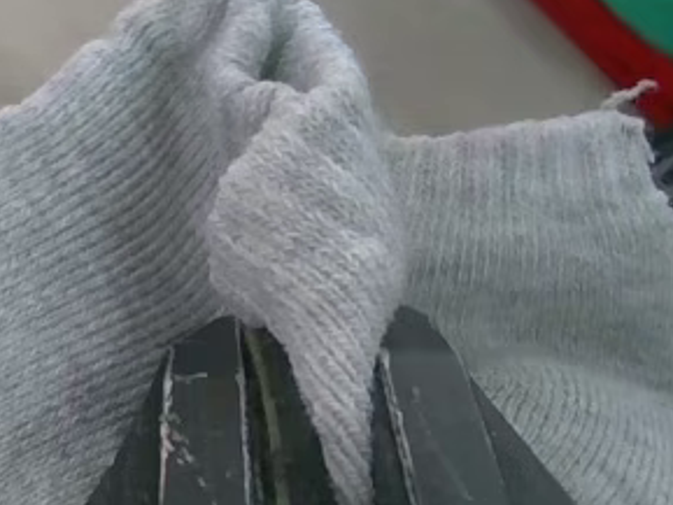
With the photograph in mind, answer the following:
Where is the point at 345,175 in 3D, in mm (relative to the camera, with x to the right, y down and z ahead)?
(1, -7, 88)

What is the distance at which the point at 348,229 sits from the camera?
8.3 centimetres

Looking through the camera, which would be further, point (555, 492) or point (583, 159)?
point (583, 159)

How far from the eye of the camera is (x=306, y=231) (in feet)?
0.272

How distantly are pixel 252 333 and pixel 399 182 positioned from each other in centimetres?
3.7

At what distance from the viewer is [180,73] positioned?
4.05 inches

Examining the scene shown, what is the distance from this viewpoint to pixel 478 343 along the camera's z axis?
0.360 feet

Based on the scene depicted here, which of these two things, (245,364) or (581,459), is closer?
(245,364)

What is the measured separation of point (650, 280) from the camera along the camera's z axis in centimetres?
11.1

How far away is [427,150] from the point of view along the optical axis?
4.46 inches

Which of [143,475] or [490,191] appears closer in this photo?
[143,475]

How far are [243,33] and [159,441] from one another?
5.4cm

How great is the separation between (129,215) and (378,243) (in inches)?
1.20

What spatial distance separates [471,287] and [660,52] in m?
0.270

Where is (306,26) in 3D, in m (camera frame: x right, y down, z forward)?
(-0.004, -0.027, 0.110)

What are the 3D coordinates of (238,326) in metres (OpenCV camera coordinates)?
(-0.009, 0.007, 0.084)

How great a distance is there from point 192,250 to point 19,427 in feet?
0.086

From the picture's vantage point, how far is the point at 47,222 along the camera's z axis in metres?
0.097

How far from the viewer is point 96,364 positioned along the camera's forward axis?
0.093 m

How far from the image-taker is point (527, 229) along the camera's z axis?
11.1 cm
